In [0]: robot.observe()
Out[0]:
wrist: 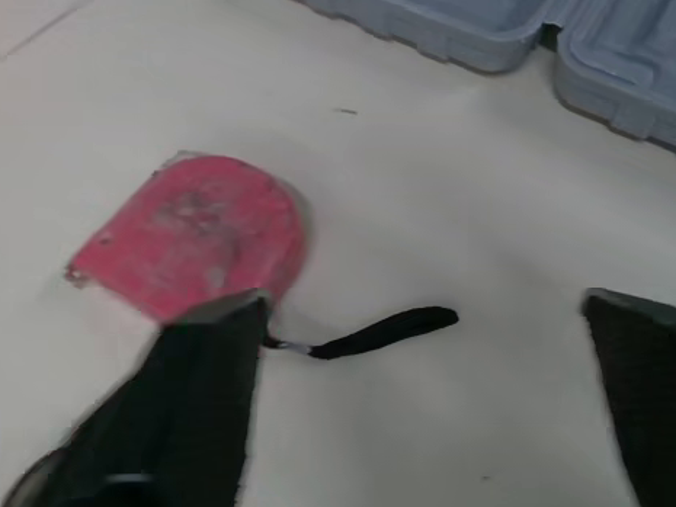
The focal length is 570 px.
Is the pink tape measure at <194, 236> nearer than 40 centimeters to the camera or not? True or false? True
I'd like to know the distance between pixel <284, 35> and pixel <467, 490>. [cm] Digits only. 19.9
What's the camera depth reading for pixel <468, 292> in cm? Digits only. 18.0
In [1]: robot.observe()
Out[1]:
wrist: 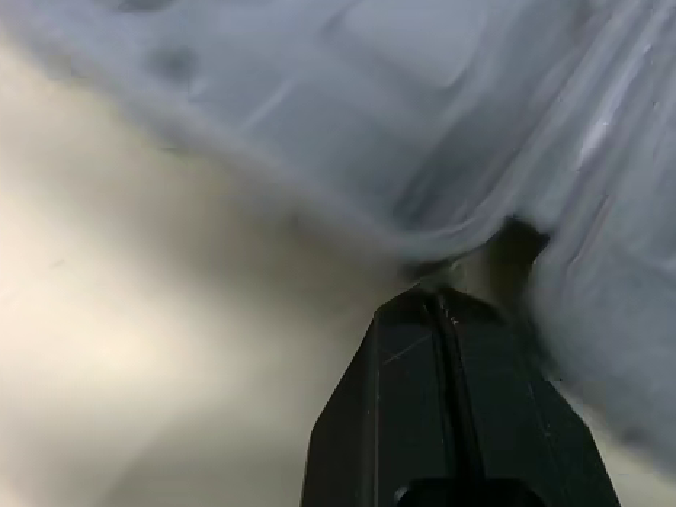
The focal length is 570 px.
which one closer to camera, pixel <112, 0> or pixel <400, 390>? pixel <400, 390>
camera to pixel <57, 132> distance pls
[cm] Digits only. 11.0
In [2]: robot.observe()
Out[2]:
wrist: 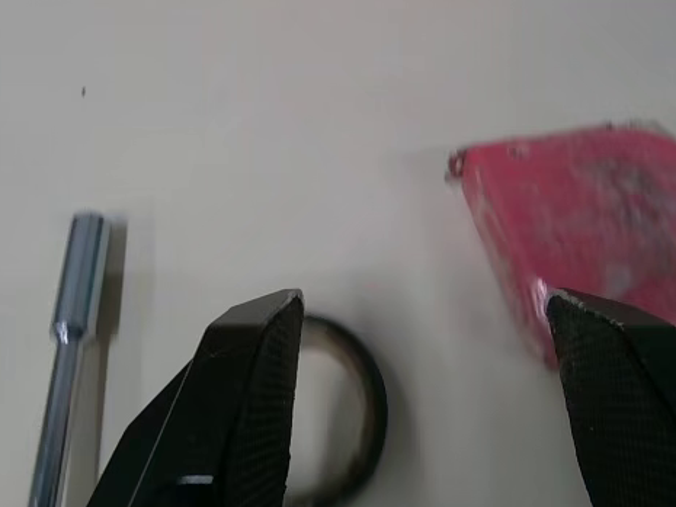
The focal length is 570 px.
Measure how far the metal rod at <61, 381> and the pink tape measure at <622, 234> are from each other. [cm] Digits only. 12.6
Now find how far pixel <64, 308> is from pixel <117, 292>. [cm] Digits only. 1.6
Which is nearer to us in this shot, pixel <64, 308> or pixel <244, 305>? pixel <244, 305>
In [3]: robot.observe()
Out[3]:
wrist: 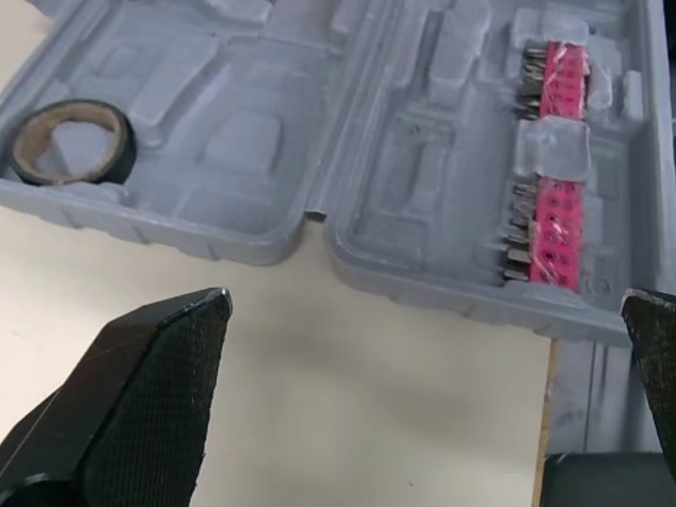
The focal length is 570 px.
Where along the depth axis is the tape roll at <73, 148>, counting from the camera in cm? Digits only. 21.8
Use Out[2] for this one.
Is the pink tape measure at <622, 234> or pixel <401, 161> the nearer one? pink tape measure at <622, 234>
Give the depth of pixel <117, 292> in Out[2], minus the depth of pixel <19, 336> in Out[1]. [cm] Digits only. 4.6
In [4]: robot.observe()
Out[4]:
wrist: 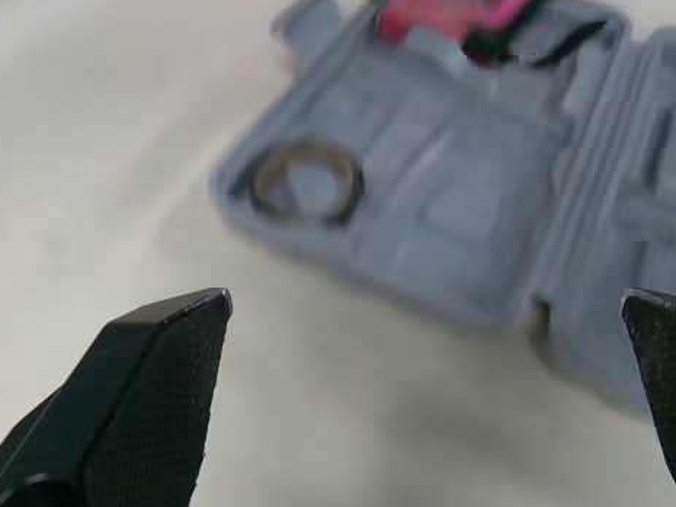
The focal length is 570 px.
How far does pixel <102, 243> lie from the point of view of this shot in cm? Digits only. 22.3
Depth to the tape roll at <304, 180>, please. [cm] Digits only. 22.4
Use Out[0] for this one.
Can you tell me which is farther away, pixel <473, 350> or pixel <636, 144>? pixel <636, 144>
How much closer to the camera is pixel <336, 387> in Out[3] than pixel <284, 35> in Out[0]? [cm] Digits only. 7.2
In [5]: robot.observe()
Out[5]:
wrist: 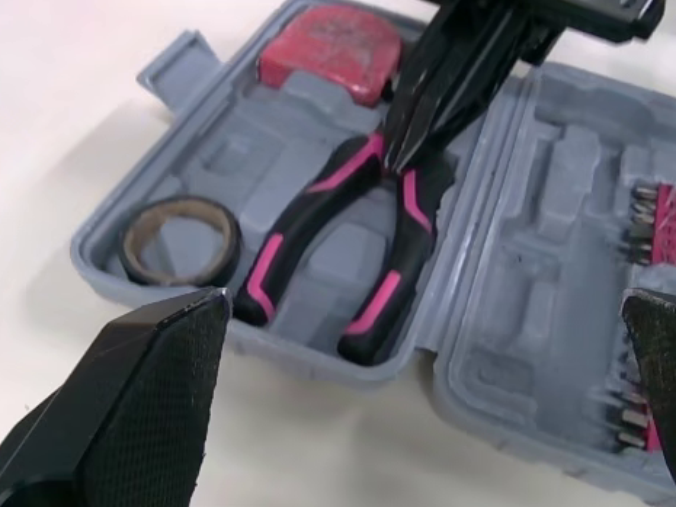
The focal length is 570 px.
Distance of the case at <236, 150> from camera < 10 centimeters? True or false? False
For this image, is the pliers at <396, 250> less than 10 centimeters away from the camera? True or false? False
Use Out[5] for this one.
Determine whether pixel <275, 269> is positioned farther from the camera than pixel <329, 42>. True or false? False
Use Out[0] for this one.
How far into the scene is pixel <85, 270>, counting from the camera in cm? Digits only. 18.3
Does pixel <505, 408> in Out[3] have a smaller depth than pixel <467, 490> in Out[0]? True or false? False
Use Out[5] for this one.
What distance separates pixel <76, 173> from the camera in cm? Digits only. 25.3
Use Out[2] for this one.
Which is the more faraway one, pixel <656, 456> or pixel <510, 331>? pixel <510, 331>
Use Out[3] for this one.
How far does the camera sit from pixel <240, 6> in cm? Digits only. 26.2
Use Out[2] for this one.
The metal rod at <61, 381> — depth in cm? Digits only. 12.2
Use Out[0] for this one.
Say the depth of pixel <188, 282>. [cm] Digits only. 17.4
